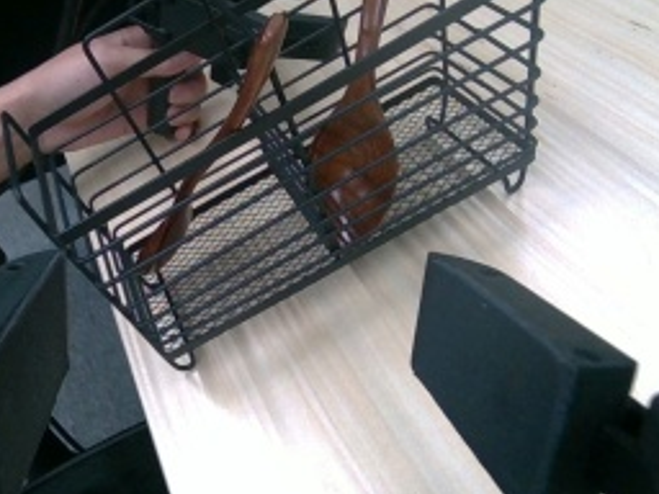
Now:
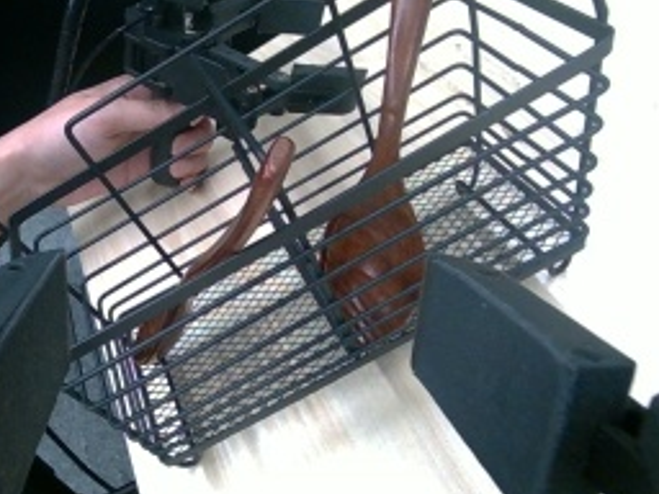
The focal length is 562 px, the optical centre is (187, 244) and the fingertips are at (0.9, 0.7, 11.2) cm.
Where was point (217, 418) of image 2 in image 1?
[211, 325]
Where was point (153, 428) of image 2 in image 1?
[154, 333]
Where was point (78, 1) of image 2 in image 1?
out of view
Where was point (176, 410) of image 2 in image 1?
[175, 321]
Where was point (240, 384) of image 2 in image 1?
[231, 294]
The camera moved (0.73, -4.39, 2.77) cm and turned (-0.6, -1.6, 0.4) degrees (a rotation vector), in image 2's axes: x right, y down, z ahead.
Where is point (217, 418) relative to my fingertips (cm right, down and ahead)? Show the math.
Match in image 1: (211, 325)
Lens distortion: small
Without the rotation = (211, 325) rotated by (0.6, 1.6, -0.4) degrees = (227, 319)
Parallax in y = 319 - 418 = -99 px
Pixels from centre = 319 - 244 = 75 px
Depth = (focal length * move down - pixels from centre * move ahead) / parallax = (562 * (-4.39) - 75 * 2.77) / (-99) = (-2467.18 - 207.75) / (-99) = -2674.93 / (-99) = 27.0 cm
Right of the camera = (x - centre x) * depth / focal length = (217 - 187) * 27.0 / 562 = 1.4 cm
Down from the camera = (y - centre y) * depth / focal length = (418 - 244) * 27.0 / 562 = 8.4 cm
From the fingertips = (right, down, depth) - fingertips = (1.4, 8.4, 27.0) - (0.9, 0.7, 11.2) = (0.5, 7.7, 15.8) cm
Between the fingers? no
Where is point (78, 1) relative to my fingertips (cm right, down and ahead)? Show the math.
Match in image 1: out of view, so can't triangulate
Estimated depth ~ 31.0 cm
Right of the camera = (x - centre x) * depth / focal length = (78 - 187) * 31.0 / 562 = -6.0 cm
Down from the camera = (y - centre y) * depth / focal length = (1 - 244) * 31.0 / 562 = -13.4 cm
From the fingertips = (right, down, depth) - fingertips = (-6.0, -13.4, 31.0) - (0.9, 0.7, 11.2) = (-6.9, -14.1, 19.8) cm
Between the fingers? no
